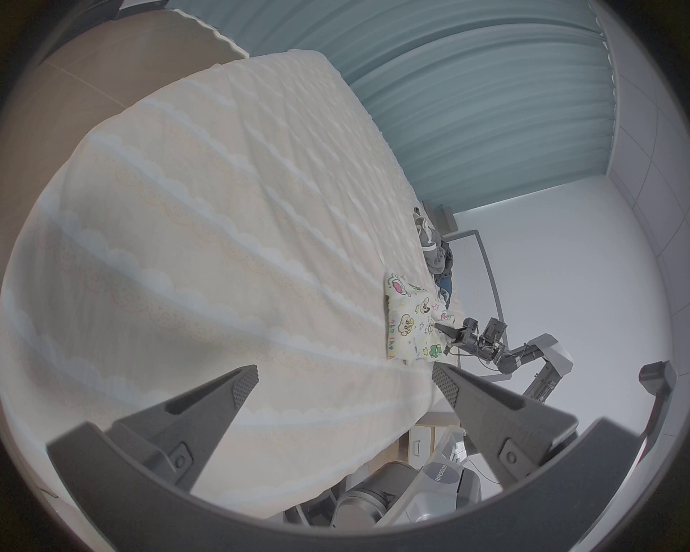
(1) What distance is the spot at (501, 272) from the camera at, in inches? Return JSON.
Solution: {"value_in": 56.9}
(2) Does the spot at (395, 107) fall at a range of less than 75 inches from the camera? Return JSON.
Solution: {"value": true}
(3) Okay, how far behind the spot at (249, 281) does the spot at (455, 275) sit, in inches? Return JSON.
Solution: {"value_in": 60.7}
